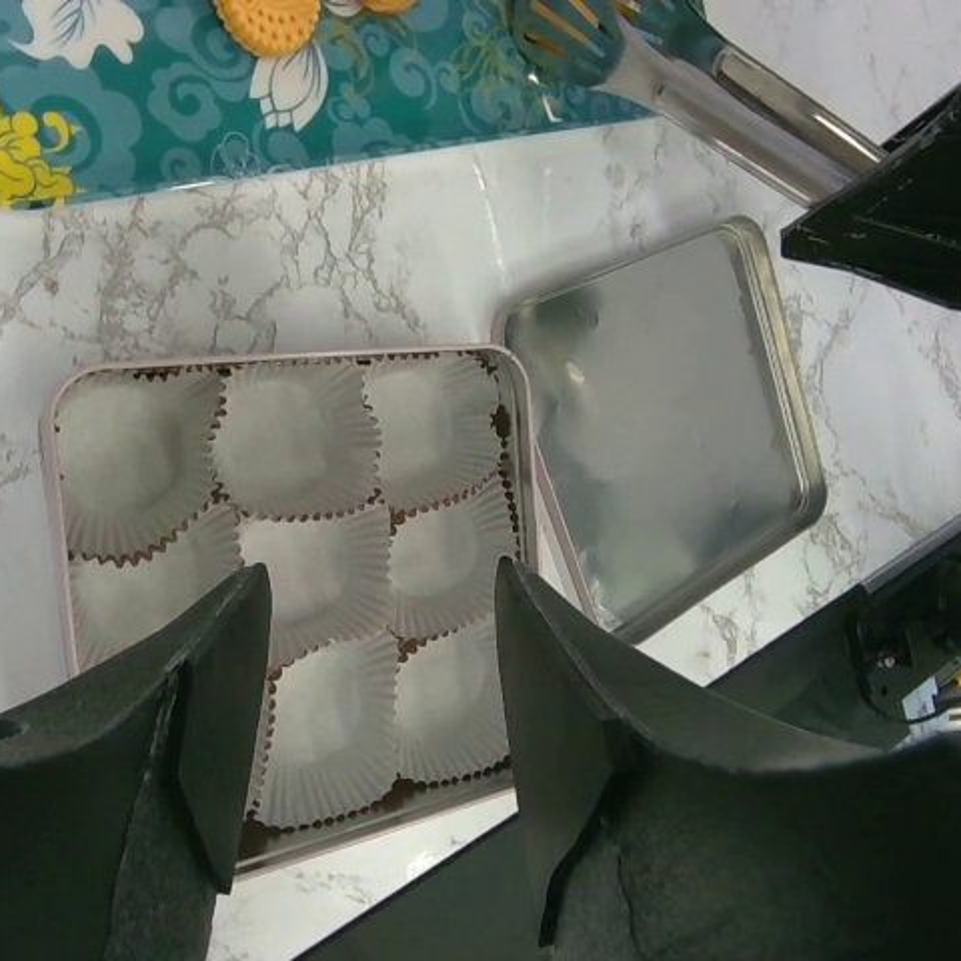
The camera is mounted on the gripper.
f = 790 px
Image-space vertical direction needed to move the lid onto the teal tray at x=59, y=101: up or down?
Up.
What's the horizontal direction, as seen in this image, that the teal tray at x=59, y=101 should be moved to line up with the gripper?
Right.
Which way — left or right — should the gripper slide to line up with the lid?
Right.
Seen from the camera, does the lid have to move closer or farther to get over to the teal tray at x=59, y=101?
Closer.
